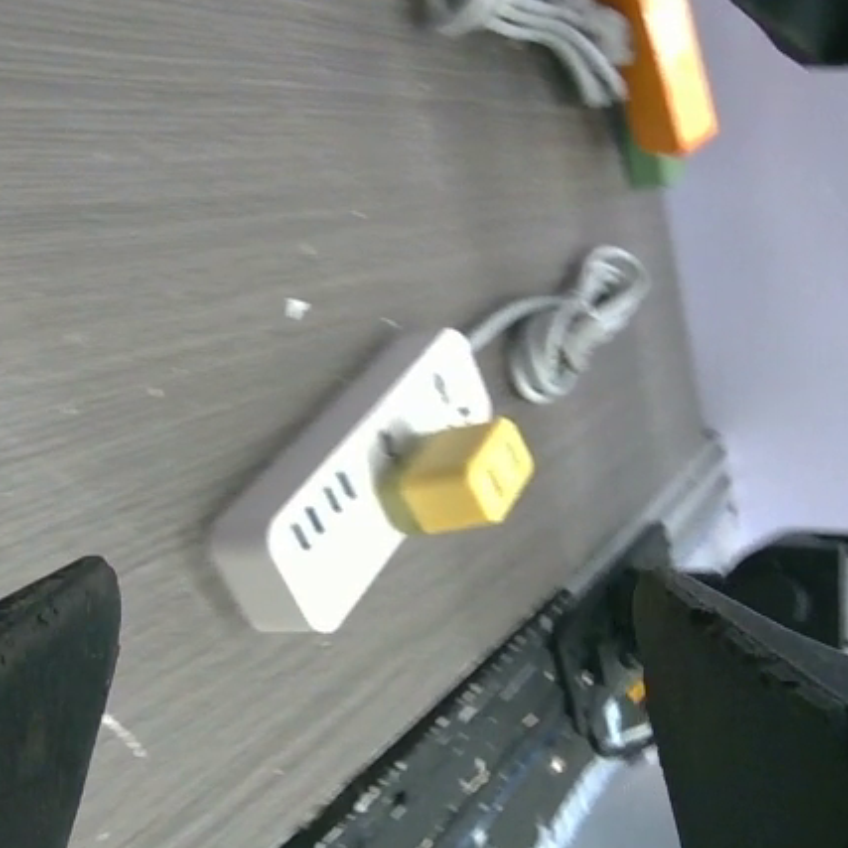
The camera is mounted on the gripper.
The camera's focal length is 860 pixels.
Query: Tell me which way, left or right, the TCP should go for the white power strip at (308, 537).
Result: Left.
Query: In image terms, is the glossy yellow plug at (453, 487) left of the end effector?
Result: No.
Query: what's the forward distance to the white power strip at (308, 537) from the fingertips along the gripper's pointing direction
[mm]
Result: ~91 mm.
